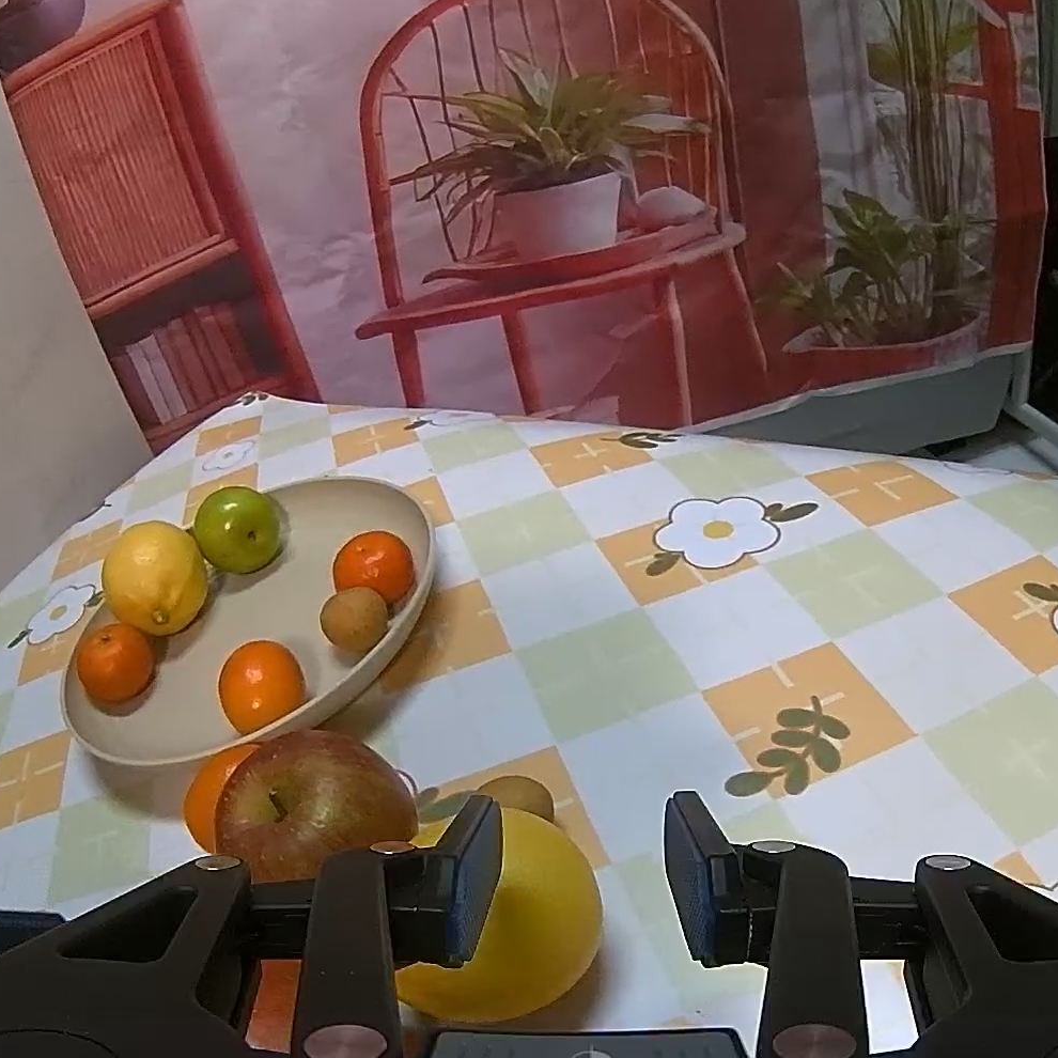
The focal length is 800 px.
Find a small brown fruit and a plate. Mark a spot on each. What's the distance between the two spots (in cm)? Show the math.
Small brown fruit: pixel (353, 618), depth ≈ 31.9 cm
Plate: pixel (175, 725), depth ≈ 32.4 cm
Difference in the image plane ≈ 10.0 cm
Depth difference = 32.4 − 31.9 = 0.5 cm
Total distance = √(difference in the image plane² + depth difference²) = √(10.0² + 0.5²) = 10.0 cm
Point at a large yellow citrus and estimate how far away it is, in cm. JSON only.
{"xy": [151, 570], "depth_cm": 34.5}
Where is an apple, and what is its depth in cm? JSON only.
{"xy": [306, 796], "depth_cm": 21.2}
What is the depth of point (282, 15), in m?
0.575
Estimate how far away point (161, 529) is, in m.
0.358
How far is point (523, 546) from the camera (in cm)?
37.9
